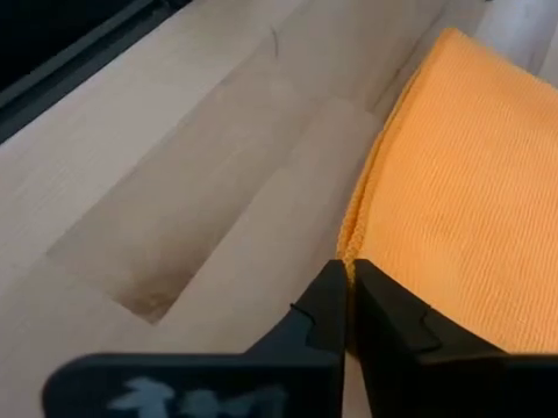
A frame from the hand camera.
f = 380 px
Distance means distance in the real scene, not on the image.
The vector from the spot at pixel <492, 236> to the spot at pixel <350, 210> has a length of 0.063 m.
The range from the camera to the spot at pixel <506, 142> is 0.179 m.
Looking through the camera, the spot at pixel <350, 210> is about 0.155 m away.
